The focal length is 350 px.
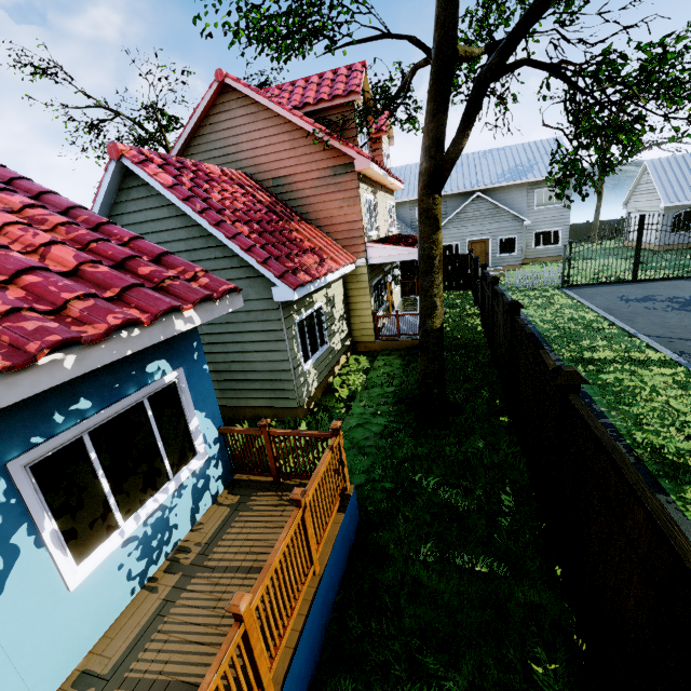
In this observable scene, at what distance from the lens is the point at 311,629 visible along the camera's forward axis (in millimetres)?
3463

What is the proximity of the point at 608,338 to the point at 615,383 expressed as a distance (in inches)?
146

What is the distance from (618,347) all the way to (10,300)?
45.4 feet

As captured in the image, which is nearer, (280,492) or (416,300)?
(280,492)

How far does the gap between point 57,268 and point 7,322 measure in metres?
1.21

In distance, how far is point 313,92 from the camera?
11.2 meters

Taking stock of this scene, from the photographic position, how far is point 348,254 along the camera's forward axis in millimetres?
11648

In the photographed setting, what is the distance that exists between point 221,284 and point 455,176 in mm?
29891

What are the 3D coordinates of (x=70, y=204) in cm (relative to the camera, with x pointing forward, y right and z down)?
(473, -377, -193)

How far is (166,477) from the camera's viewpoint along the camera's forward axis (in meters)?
4.32

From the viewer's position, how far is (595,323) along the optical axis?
12953 mm

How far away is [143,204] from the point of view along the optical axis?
7.86 meters

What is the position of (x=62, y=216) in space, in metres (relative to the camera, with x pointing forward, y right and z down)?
(4.36, -3.58, -1.63)

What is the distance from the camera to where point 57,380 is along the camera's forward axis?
8.45 feet

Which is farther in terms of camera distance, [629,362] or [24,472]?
[629,362]

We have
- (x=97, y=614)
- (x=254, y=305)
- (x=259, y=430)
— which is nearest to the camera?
(x=97, y=614)

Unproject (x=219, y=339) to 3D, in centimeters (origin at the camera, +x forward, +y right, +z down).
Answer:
(849, -309, -15)

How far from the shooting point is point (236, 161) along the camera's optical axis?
471 inches

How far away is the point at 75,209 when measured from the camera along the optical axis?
4730mm

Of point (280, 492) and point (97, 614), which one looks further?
point (280, 492)

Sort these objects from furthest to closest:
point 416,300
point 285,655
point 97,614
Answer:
point 416,300
point 97,614
point 285,655

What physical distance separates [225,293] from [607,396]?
8.71 m

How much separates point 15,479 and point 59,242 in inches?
96.8
